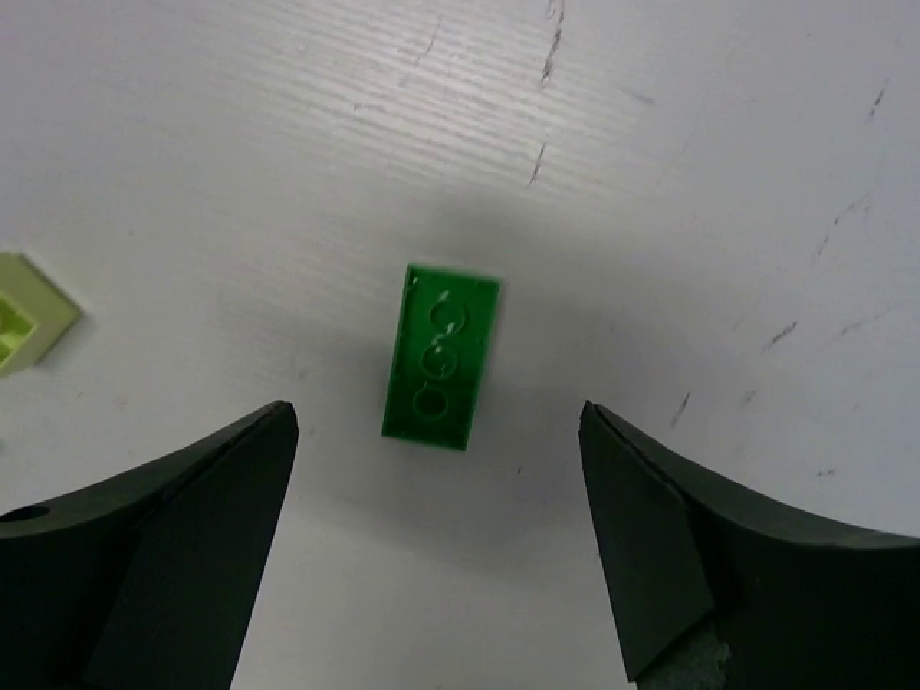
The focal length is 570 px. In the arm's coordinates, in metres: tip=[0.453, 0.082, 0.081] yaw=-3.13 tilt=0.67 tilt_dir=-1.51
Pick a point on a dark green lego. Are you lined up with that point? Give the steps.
Dark green lego: pixel (449, 308)
Where the gripper would land if it went straight down: (450, 366)
Offset right in the picture ≈ -0.001 m
Offset up in the picture ≈ 0.021 m
Picture right, in the arm's axes = (cos(yaw), sin(yaw)) = (cos(-3.13), sin(-3.13)) = (-1.000, -0.012)
Picture up, in the arm's axes = (-sin(yaw), cos(yaw)) = (0.012, -1.000)
Move = offset right × picture right + offset up × picture up = -0.001 × (-1.000, -0.012) + 0.021 × (0.012, -1.000) = (0.001, -0.021) m
Goal = tip + move = (0.453, 0.082) + (0.001, -0.021) = (0.454, 0.061) m
Length of the move = √(0.001² + (-0.021)²) = 0.021 m
Lined up (within 0.02 m)? 0.021 ≥ 0.02, so no
